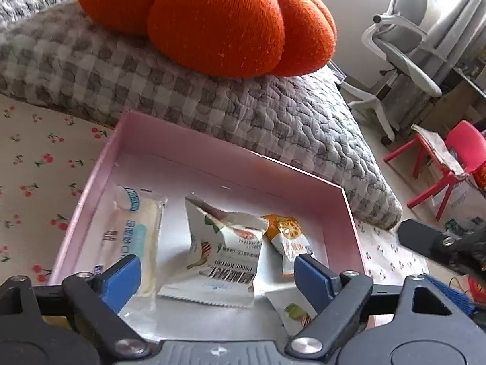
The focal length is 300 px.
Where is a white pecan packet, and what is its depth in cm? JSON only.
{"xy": [224, 258], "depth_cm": 20.2}
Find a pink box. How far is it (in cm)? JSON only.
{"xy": [220, 151], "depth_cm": 30.1}
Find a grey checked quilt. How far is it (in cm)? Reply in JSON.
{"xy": [140, 77], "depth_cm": 29.6}
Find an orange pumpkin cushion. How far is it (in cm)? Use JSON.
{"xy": [204, 2], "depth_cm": 23.7}
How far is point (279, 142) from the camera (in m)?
0.34
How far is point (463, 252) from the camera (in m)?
0.11
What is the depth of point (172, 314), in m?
0.21
